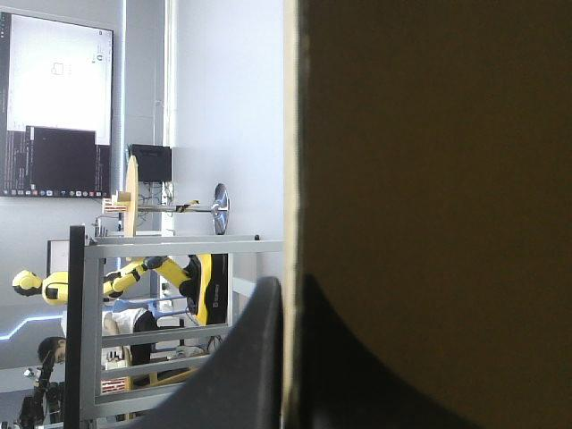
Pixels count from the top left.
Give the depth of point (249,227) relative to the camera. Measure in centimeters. The depth is 328.3cm.
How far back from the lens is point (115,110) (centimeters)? Maybe 613.8cm.
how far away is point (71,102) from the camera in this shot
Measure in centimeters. 596.7cm from the camera.
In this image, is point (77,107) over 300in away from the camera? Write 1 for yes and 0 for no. 0
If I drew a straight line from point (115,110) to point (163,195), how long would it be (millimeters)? About 1371mm.
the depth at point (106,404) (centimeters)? Maybe 176.7cm.
